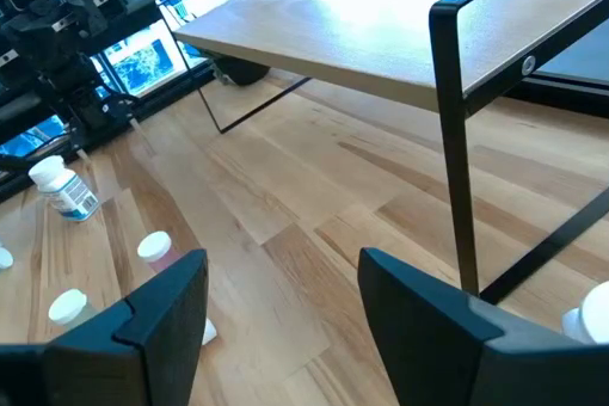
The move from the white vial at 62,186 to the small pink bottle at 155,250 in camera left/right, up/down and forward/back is 6 inches right, 2 inches down and 7 inches back.
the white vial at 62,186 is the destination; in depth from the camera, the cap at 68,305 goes farther
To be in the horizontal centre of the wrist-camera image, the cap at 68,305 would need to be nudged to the right.
